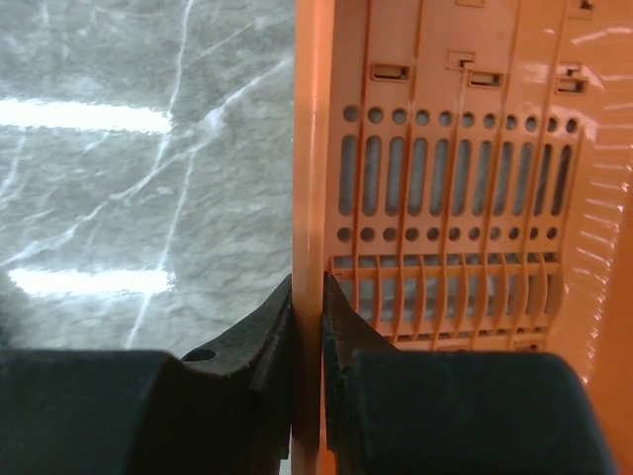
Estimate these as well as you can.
**Question:** What depth does the camera see pixel x=29, y=291 at?
**Answer:** 9.9 inches.

**Question:** Find the depth of pixel x=545, y=224.
**Answer:** 9.6 inches.

**Question:** Estimate depth: pixel x=263, y=34.
**Answer:** 9.4 inches.

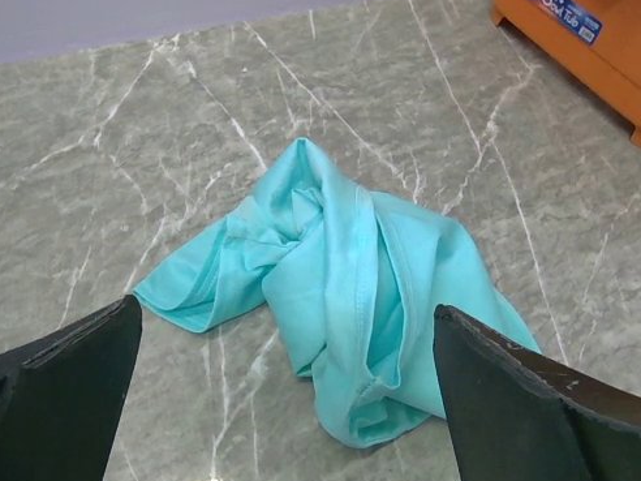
**Question:** What depth does the camera see pixel x=390, y=400 at?
**Answer:** 14.6 inches.

**Question:** Find the depth of pixel x=136, y=77.
**Answer:** 22.6 inches.

**Question:** Estimate depth: pixel x=530, y=402.
**Answer:** 3.4 inches.

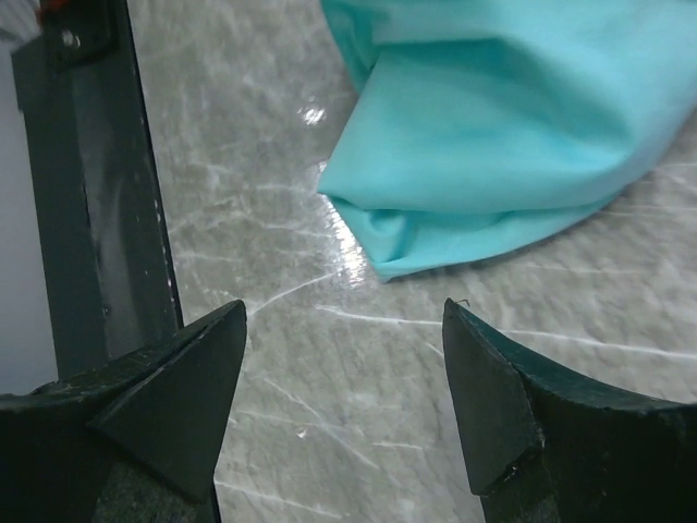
**Question:** What depth does the camera see pixel x=349, y=242 at?
**Answer:** 11.3 inches.

**Question:** Find the depth of pixel x=539, y=23.
**Answer:** 7.2 inches.

**Question:** Estimate depth: pixel x=502, y=396.
**Answer:** 3.4 inches.

